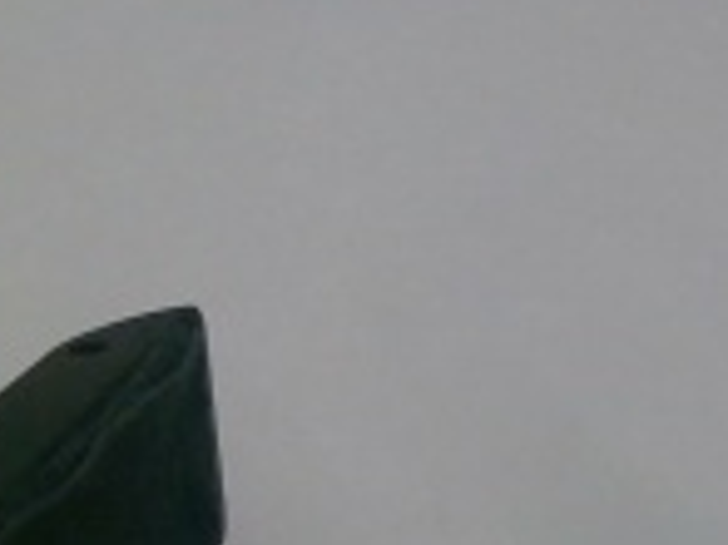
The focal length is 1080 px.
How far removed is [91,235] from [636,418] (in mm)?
102

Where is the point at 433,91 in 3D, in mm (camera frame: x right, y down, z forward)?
(17, -42, 255)

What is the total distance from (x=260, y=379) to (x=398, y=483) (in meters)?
0.03

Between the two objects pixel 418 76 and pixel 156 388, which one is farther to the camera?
pixel 418 76

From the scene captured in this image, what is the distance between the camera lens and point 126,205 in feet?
0.68

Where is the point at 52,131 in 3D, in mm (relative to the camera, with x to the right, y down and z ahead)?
(-57, -27, 219)

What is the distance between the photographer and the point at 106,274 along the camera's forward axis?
7.68 inches

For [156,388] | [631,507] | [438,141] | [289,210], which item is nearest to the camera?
[156,388]

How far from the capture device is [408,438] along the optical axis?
0.18 metres

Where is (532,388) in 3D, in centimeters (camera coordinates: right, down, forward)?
(3.1, 2.1, 19.3)

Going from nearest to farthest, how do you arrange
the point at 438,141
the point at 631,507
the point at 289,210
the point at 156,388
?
the point at 156,388 < the point at 631,507 < the point at 289,210 < the point at 438,141

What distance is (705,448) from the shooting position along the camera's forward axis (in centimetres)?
19.0

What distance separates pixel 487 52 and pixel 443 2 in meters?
0.02

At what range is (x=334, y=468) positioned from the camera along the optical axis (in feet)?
0.57

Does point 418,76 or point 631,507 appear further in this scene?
point 418,76

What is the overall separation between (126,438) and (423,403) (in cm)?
10.9

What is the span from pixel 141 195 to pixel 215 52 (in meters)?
0.05

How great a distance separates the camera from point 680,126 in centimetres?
26.9

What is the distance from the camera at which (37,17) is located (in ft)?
0.80

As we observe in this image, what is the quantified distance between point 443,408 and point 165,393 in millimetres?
104

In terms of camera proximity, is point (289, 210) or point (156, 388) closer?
point (156, 388)

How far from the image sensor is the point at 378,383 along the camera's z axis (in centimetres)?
18.8

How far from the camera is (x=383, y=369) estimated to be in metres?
0.19
